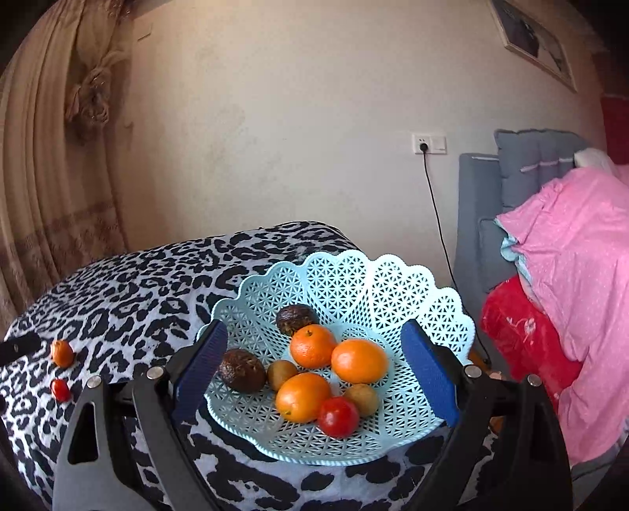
Estimate the distance from the camera to the surface at [176, 110]. Use m. Format: JSON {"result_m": 0.811}
Say the depth of the surface at [452, 346]. Use m. Format: JSON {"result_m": 0.154}
Verify: the surface at [194, 159] has smaller depth from the camera than the surface at [431, 367]. Format: JSON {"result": false}
Is the distance from the camera to the surface at [156, 91] greater than the distance to the surface at [227, 240]? Format: JSON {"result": true}
Quick one: depth of the surface at [436, 99] in m? Format: JSON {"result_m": 0.836}
